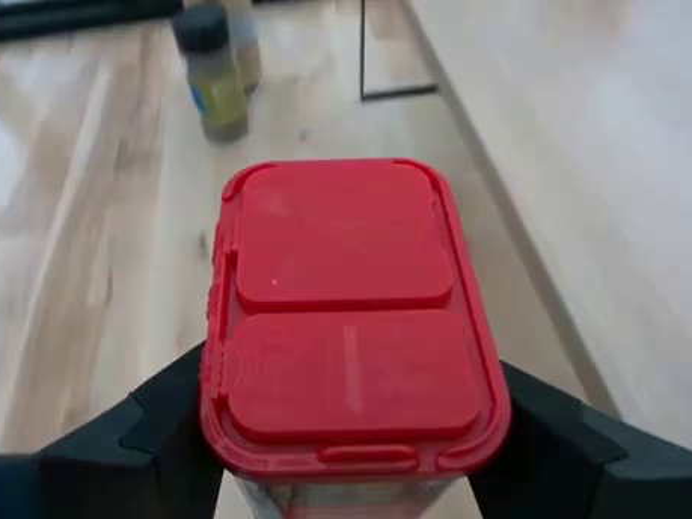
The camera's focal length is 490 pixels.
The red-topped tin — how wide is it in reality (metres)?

About 0.046 m across.

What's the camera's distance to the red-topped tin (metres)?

Somewhere near 0.073 m.

